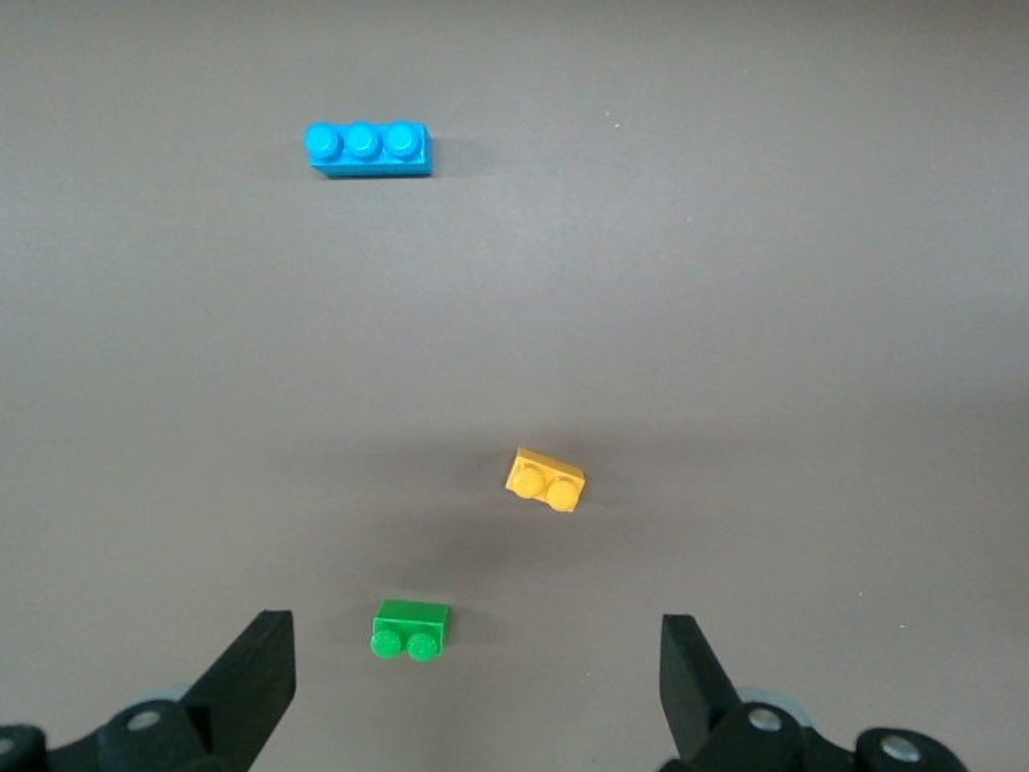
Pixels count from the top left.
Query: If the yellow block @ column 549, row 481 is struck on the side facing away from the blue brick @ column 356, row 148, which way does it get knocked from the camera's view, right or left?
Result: left
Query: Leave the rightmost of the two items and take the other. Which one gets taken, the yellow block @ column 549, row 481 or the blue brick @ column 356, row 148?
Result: the blue brick
